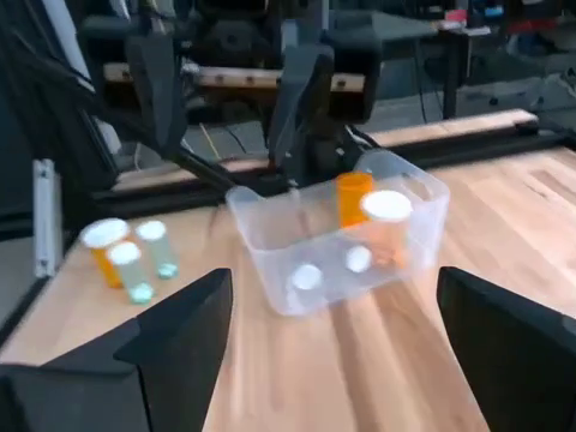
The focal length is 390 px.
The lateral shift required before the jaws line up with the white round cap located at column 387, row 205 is 68 millimeters to the right.
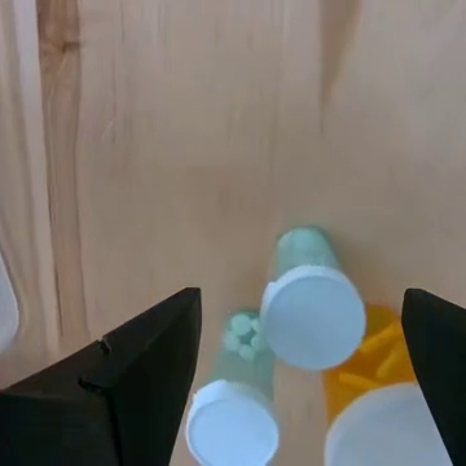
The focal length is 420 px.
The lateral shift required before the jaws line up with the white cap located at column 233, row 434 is 21 millimeters to the left.
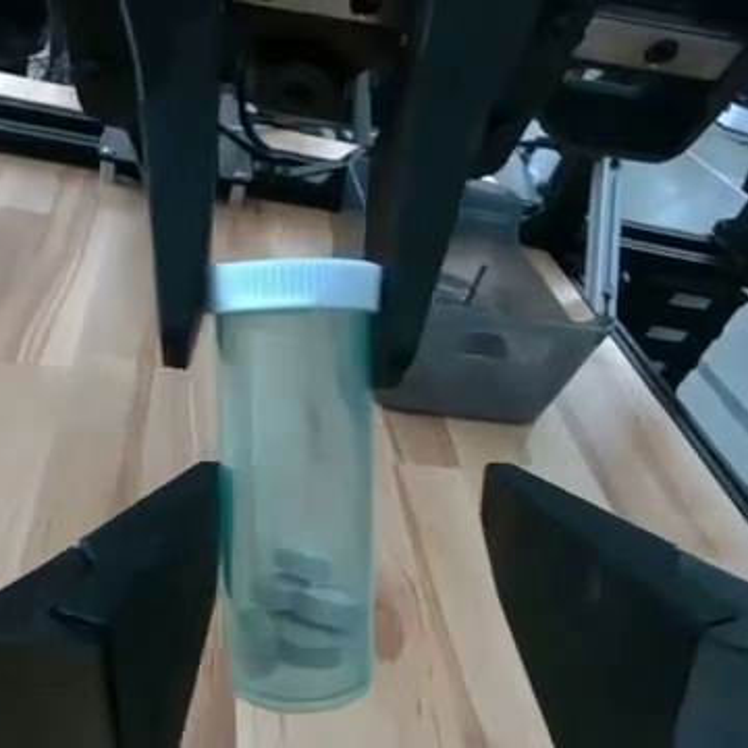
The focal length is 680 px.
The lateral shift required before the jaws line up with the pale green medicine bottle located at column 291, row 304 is 12 millimeters to the left.
